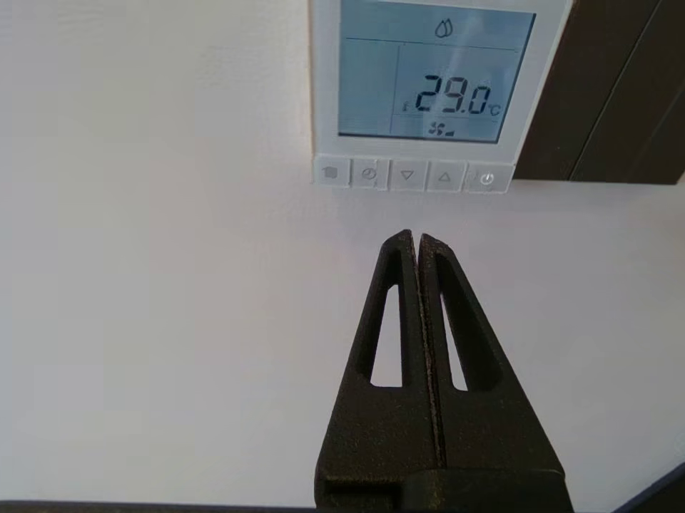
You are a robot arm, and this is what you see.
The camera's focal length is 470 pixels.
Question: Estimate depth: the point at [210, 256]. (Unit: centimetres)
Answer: 24.2 cm.

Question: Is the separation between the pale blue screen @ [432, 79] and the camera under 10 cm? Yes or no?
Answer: No.

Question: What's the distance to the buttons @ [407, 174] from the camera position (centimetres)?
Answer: 19.2 cm.

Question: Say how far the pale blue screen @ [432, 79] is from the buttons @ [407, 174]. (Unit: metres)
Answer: 0.041 m.

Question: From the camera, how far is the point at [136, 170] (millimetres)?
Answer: 201 mm.

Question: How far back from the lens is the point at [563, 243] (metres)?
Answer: 0.237 m.

